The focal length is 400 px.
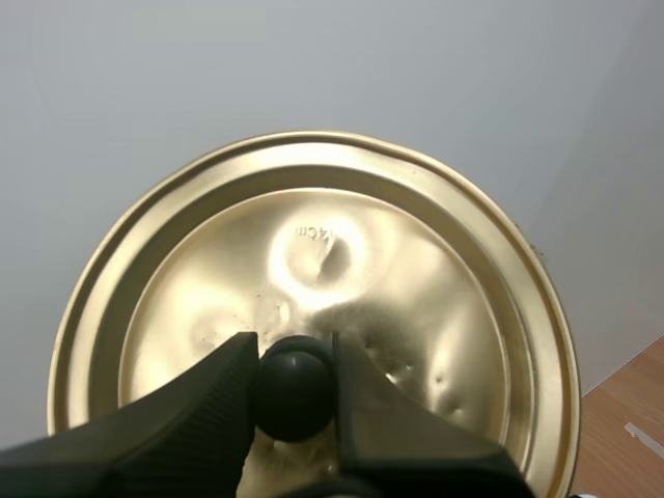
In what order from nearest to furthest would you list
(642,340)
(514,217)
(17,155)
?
(17,155), (514,217), (642,340)

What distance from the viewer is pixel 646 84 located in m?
0.391

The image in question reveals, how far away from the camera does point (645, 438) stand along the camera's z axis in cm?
48.7

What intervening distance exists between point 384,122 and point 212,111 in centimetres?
12.6

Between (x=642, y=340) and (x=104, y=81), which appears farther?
(x=642, y=340)

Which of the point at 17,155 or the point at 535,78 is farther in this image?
the point at 535,78

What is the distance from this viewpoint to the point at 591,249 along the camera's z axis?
0.451 metres

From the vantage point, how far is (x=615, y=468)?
1.569ft

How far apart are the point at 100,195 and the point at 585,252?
477 millimetres

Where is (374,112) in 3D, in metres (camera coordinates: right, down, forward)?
(0.026, -0.101, 0.303)

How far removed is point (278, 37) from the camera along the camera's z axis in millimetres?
271

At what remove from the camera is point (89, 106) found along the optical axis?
0.255m

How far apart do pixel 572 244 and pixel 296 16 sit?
36.3 centimetres

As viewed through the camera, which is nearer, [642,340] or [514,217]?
[514,217]

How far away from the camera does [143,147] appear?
10.75 inches

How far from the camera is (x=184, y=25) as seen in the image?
25.5 cm

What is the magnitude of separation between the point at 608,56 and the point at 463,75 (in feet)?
0.512

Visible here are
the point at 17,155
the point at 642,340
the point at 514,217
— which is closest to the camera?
the point at 17,155

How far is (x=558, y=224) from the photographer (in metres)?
0.418

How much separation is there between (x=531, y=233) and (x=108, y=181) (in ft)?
1.243

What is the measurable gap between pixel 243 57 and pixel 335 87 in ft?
0.217

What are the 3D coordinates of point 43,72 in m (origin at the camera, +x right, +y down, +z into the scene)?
(-0.178, -0.105, 0.241)

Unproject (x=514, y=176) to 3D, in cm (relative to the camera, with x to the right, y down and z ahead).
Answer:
(16.2, -6.4, 37.2)
